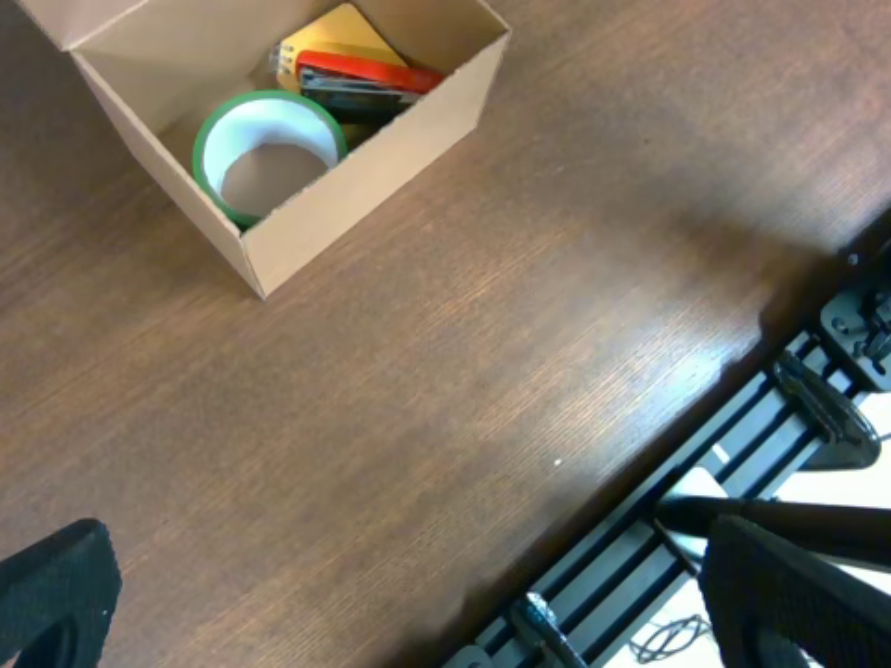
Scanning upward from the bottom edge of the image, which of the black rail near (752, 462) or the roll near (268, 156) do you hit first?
The black rail

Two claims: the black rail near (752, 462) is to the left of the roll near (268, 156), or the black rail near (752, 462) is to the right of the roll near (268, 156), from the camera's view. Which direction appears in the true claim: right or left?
Right

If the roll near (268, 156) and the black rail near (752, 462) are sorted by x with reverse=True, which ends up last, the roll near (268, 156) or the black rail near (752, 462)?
The roll

